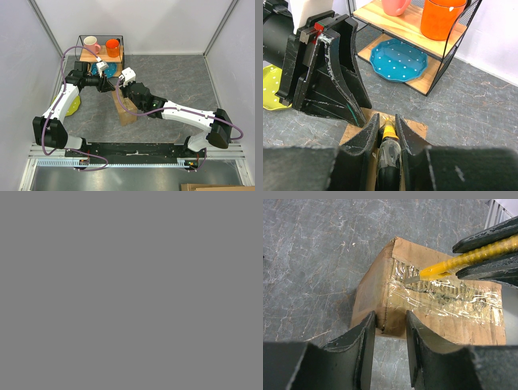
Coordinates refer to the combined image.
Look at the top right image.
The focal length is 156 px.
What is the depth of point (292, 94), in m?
0.168
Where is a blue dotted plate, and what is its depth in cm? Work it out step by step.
Position in the image: (398, 59)
Endpoints: (371, 49), (421, 74)
Size in pixels = √((421 - 371)² + (74 - 49)²) = 56 px
Physical size ≈ 19.3 cm
Distance from the camera = focal length × physical size / size in pixels = 156 × 19.3 / 56 = 53.8 cm
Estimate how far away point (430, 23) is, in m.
0.355
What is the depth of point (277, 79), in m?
0.496
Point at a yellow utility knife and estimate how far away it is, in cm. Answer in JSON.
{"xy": [388, 133], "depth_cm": 9.9}
